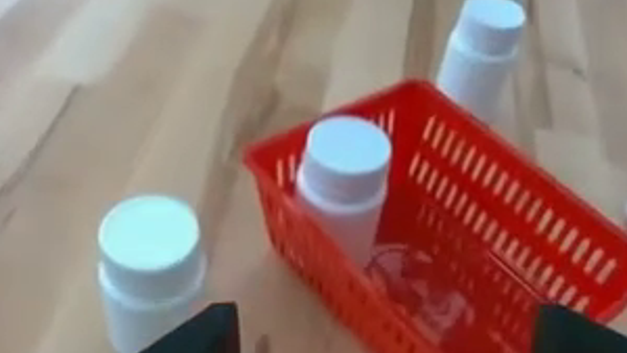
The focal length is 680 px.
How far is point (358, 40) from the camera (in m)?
0.468
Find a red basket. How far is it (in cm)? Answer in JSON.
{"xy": [496, 247], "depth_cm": 34.0}
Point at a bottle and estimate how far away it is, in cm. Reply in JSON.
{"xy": [151, 260], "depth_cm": 23.3}
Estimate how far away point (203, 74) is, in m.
0.423
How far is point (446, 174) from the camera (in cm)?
35.1
